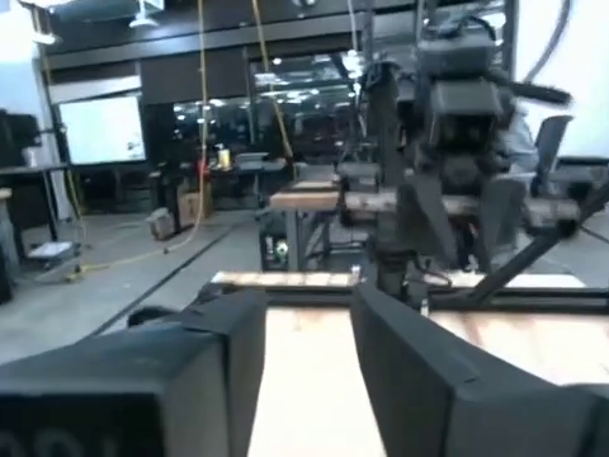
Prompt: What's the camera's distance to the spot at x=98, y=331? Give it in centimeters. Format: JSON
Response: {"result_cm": 242.4}

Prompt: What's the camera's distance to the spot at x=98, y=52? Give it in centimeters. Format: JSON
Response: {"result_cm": 442.9}

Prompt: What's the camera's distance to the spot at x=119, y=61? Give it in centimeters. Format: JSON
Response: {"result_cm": 446.2}

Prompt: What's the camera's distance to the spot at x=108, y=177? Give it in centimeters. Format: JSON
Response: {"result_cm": 499.7}

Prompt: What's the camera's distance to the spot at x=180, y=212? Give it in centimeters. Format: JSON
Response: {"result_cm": 457.5}

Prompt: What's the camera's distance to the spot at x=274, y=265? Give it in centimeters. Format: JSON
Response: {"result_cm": 277.4}

